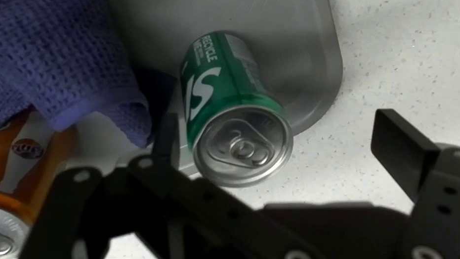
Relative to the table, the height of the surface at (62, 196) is 18 cm.
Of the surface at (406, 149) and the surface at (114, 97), the surface at (114, 97) is lower.
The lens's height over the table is 25 cm.
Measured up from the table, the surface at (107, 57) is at 8 cm.
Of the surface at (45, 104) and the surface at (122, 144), the surface at (45, 104) is higher.
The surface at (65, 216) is 19 cm above the table.
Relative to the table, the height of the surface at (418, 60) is 0 cm.
